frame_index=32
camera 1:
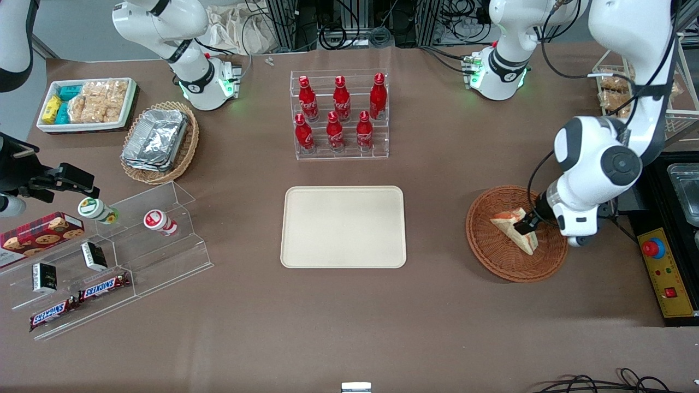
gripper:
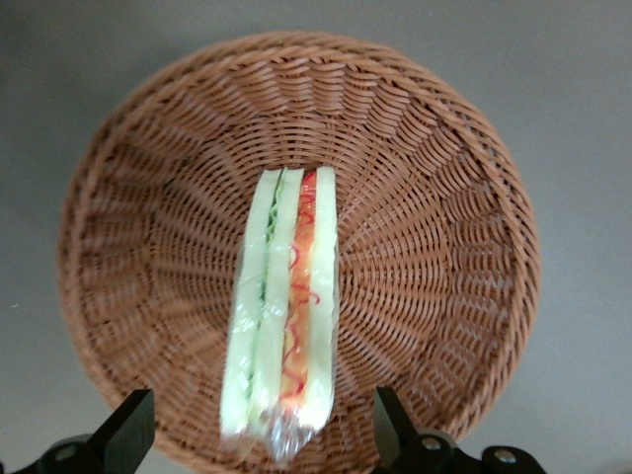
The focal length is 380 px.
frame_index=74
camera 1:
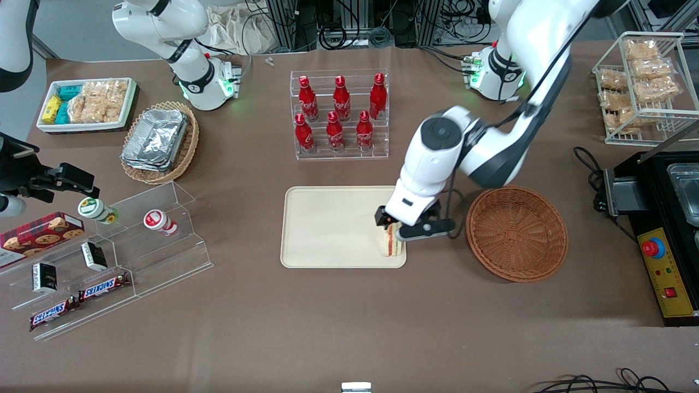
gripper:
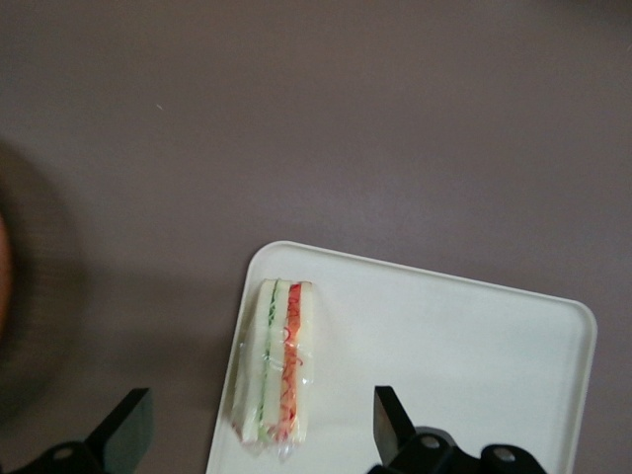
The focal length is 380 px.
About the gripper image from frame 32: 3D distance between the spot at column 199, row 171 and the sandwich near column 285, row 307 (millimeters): 125
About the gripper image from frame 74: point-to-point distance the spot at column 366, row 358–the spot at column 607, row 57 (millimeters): 434
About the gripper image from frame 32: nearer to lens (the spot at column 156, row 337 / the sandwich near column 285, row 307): sandwich near column 285, row 307
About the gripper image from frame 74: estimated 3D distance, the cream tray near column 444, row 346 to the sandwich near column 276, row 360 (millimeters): 186
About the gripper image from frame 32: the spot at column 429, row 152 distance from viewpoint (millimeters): 238
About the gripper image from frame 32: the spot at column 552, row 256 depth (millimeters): 283
